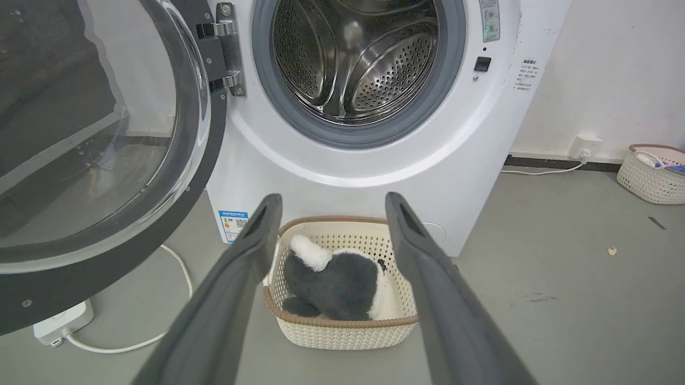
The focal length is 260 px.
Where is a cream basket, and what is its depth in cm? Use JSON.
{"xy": [334, 231], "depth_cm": 59.4}
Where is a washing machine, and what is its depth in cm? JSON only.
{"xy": [160, 102], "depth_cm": 32.5}
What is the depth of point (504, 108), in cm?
43.5
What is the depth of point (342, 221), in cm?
58.5
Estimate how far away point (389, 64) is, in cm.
76.3
